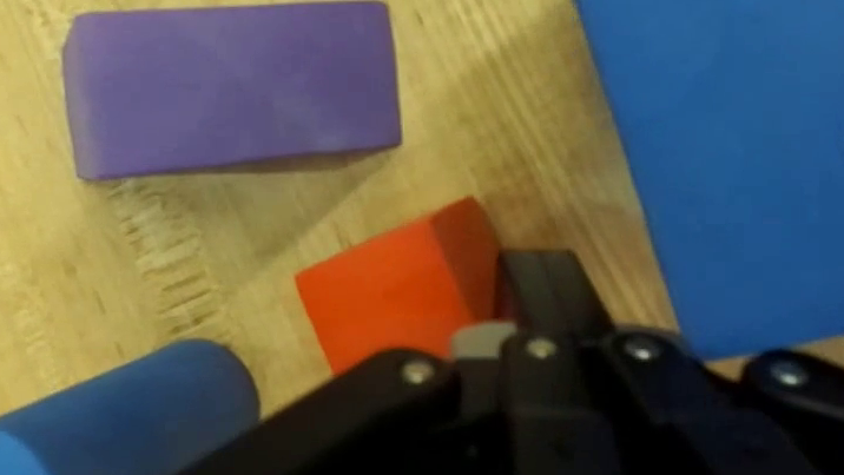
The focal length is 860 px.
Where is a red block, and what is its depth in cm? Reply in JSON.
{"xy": [386, 278], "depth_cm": 18.5}
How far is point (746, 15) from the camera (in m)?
0.123
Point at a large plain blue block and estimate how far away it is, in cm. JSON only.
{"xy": [764, 85], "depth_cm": 12.3}
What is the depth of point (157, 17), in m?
0.196
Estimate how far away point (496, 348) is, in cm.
14.2
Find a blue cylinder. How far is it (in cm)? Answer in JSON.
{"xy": [103, 461], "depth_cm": 18.8}
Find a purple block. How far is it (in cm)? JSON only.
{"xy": [233, 92], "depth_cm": 20.1}
